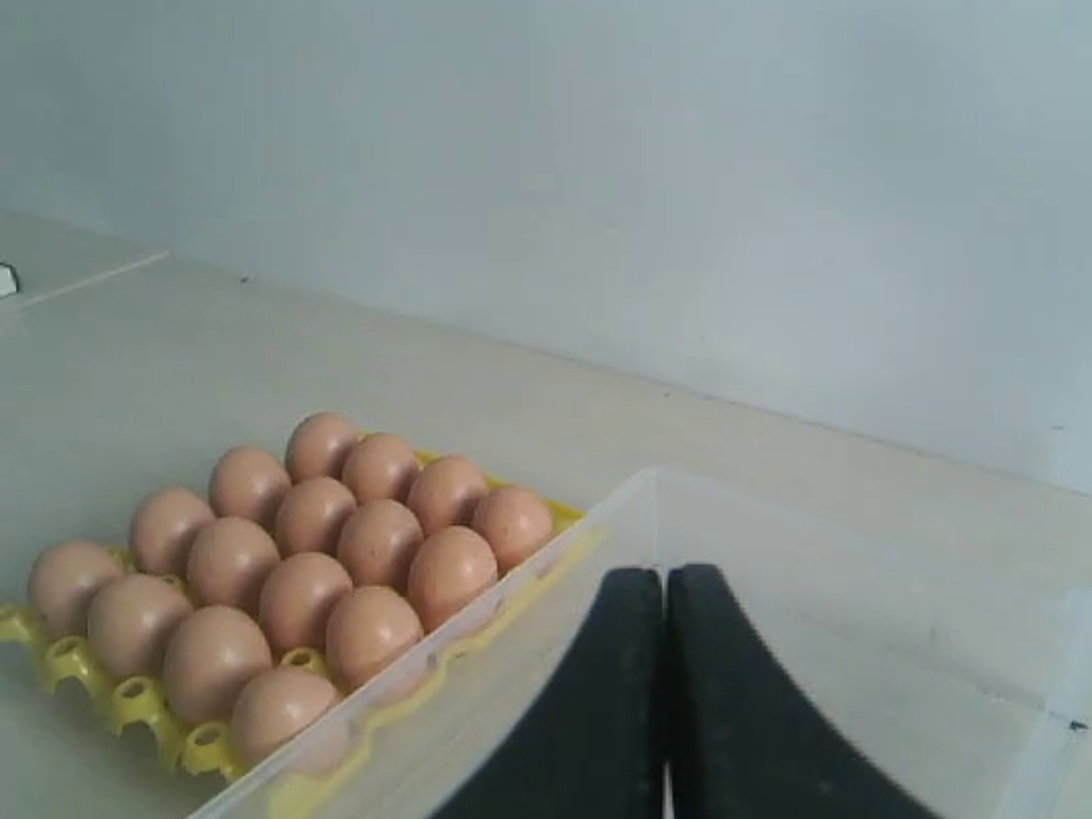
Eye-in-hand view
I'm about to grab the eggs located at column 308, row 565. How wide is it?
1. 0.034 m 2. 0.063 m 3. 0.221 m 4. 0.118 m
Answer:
1
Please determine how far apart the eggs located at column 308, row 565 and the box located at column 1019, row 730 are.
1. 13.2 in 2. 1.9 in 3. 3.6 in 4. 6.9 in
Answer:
1
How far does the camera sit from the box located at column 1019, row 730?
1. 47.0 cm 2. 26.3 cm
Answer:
1
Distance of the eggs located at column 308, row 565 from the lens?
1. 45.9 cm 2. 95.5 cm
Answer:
1
